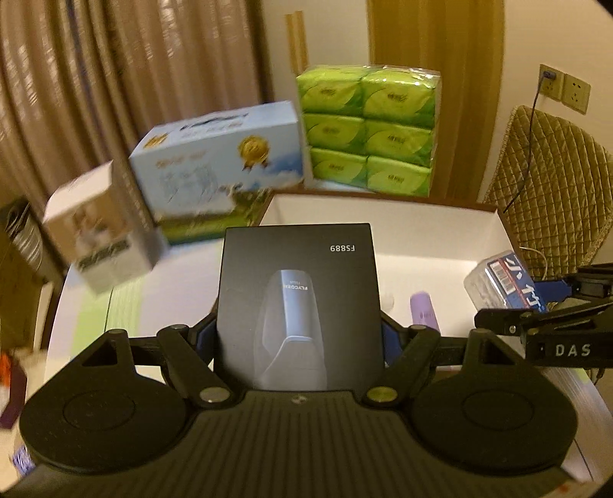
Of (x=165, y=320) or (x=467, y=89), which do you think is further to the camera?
(x=467, y=89)

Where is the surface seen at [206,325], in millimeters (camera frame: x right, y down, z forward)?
(-41, 36, 117)

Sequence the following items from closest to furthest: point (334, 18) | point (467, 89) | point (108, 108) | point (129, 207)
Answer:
point (129, 207), point (334, 18), point (467, 89), point (108, 108)

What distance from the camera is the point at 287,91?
3.513 feet

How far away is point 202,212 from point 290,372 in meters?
0.41

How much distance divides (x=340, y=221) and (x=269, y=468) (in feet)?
1.30

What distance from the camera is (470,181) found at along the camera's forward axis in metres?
0.83

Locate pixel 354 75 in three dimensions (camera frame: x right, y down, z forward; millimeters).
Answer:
(96, -296, 433)

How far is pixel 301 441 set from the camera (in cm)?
4.6

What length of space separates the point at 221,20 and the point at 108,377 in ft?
4.48

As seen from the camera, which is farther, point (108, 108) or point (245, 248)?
point (108, 108)

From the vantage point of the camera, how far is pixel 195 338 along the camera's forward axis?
4.11 inches

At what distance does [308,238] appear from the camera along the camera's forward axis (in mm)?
139

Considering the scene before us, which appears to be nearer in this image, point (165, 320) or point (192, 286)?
point (165, 320)

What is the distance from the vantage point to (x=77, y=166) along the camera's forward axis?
1.05m

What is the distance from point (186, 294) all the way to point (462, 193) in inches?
35.14

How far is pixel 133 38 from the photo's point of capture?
2.661ft

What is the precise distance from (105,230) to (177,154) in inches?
6.67

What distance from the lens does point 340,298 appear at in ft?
0.41

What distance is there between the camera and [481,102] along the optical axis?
2.107 feet

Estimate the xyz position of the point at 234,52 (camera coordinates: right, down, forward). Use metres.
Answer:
(-0.290, -0.851, 1.042)

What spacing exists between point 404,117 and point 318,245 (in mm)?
410

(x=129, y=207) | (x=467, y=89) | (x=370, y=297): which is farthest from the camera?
(x=467, y=89)
